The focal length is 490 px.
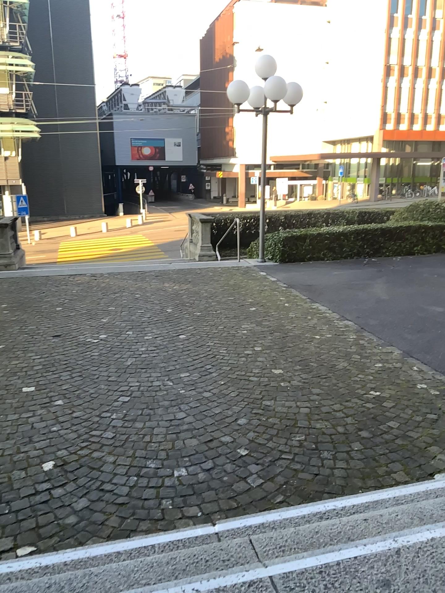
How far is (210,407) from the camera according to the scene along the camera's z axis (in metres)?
4.18

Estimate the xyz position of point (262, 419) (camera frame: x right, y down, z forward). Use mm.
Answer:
(326, 1046, 3986)

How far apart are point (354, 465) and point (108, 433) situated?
1.81 m

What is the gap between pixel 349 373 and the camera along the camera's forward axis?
4.88 m

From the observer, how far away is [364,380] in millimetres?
4707

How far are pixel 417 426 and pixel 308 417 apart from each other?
32.8 inches

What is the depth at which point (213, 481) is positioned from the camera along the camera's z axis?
3188 mm

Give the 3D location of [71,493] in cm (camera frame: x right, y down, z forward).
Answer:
(-92, 125, 303)

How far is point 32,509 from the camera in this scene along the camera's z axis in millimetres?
2855

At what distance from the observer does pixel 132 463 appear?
3.37m

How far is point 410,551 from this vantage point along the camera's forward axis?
6.61 feet

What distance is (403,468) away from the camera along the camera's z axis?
330 centimetres

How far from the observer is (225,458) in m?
3.44

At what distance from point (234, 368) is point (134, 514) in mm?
2278

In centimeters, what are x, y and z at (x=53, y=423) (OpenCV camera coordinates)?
(-131, 105, 385)
